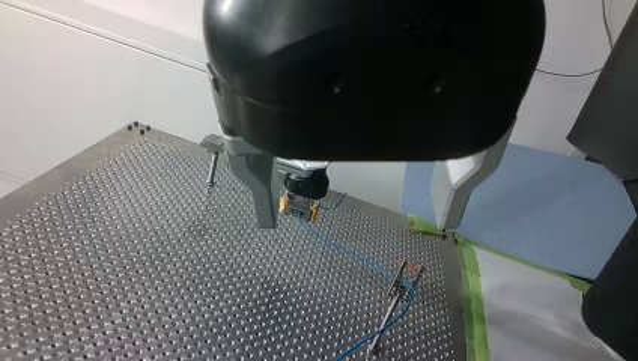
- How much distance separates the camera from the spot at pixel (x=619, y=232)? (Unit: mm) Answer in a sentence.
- The distance from the camera to the spot at pixel (x=619, y=232) is 1210 millimetres.
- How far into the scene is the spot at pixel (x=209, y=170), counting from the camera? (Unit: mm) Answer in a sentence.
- Seen from the camera, the spot at pixel (x=209, y=170) lies at a depth of 1001 millimetres.
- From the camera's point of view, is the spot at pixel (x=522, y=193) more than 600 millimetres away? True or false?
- True
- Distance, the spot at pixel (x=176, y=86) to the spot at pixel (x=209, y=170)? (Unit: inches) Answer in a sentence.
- The Euclidean distance from the spot at pixel (x=176, y=86) to the spot at pixel (x=209, y=170) measures 24.6 inches.
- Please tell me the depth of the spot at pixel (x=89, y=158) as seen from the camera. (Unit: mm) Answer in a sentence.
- The camera is separated from the spot at pixel (x=89, y=158) by 904 millimetres.
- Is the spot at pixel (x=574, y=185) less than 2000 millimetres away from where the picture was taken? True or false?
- True
